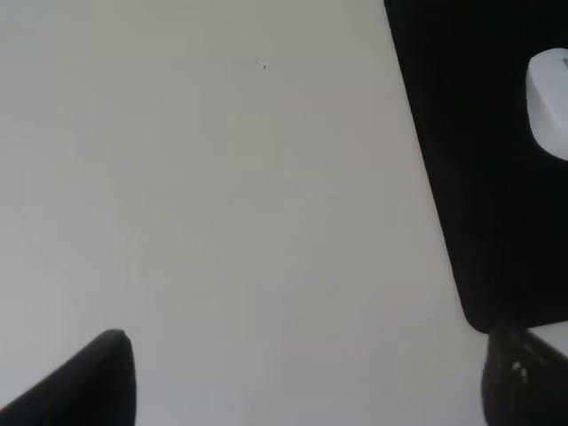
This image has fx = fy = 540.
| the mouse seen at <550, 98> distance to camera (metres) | 0.411 |
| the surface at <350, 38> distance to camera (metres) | 0.454 |
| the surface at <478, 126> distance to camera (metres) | 0.424 |
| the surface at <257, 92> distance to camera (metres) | 0.433 |
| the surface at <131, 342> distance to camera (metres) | 0.369 |
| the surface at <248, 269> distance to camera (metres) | 0.390 |
